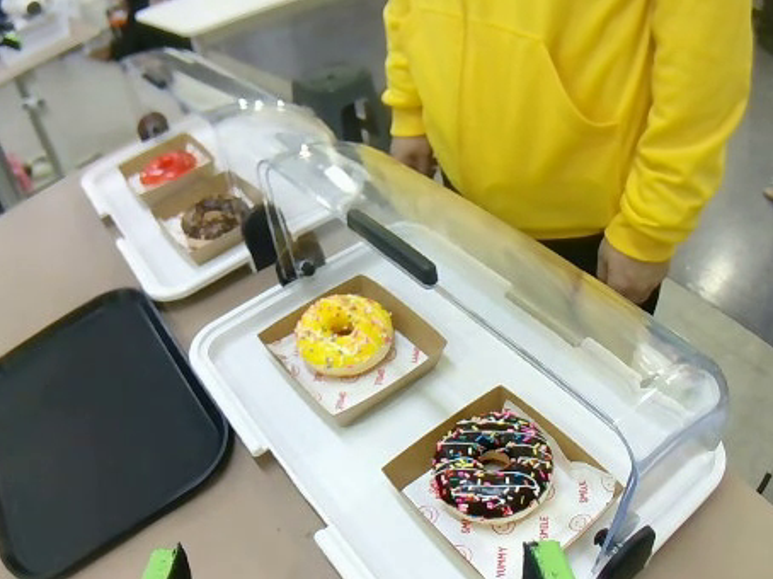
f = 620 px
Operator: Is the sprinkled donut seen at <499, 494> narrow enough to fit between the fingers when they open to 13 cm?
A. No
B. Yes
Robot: B.
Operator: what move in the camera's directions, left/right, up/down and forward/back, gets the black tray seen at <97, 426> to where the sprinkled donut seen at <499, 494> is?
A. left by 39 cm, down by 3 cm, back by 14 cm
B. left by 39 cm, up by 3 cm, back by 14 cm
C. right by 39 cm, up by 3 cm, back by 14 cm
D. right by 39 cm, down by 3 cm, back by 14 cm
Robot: D.
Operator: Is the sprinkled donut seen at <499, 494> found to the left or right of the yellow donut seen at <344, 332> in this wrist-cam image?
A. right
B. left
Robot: A.
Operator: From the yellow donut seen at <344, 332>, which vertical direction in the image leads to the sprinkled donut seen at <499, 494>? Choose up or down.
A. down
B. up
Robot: A.
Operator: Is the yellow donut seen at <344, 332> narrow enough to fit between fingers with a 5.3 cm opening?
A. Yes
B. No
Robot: B.
